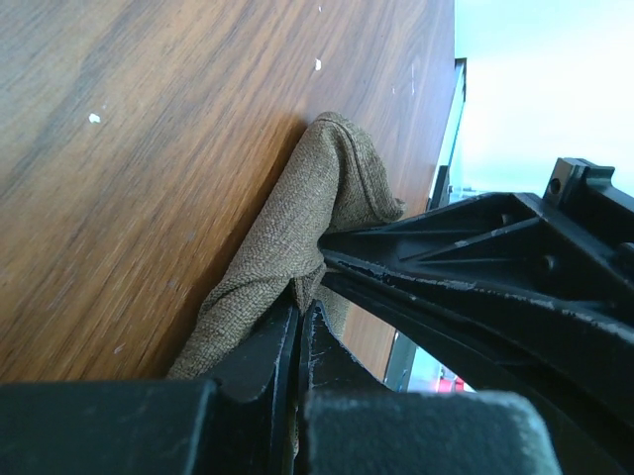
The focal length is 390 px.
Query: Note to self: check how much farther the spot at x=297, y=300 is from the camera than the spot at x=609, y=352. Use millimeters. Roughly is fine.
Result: The spot at x=297, y=300 is 41mm farther back.
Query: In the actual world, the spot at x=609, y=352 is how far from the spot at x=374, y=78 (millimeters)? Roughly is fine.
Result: Straight line: 188mm.
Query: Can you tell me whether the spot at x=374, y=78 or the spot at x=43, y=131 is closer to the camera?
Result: The spot at x=43, y=131.
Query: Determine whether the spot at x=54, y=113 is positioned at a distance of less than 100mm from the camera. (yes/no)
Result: Yes
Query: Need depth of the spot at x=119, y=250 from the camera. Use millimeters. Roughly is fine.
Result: Somewhere near 85mm.
